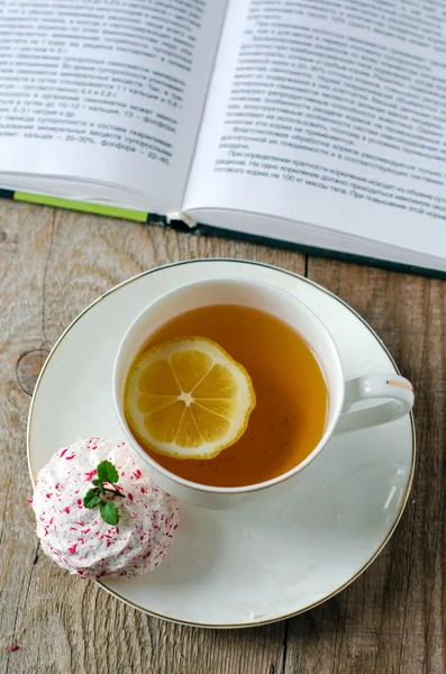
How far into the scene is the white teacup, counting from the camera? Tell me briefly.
Estimated at 382 mm.

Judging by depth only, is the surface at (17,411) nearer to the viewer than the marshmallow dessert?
no

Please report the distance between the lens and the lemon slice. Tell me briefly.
382 mm or so.

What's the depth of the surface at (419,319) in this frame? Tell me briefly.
It's 452 mm away.

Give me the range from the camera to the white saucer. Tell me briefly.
About 382 mm from the camera.

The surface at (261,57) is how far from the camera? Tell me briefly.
The camera is 476 mm from the surface at (261,57).

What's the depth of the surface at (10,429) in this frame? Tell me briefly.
About 426 mm.

